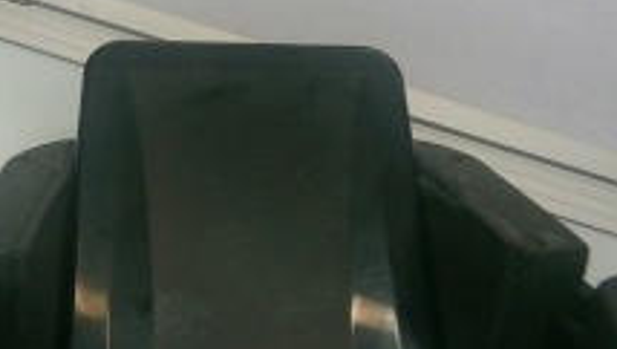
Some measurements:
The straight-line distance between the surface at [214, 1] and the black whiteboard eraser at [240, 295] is 0.092 meters.
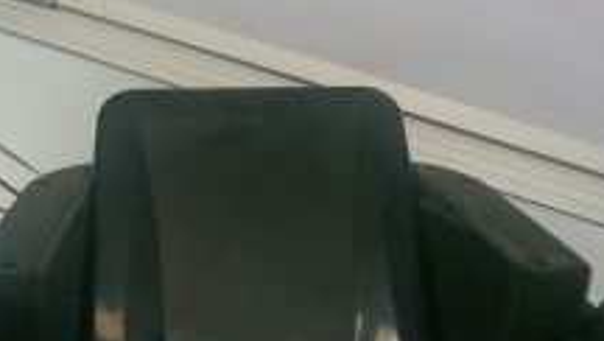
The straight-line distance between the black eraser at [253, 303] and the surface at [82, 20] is 0.091 meters.
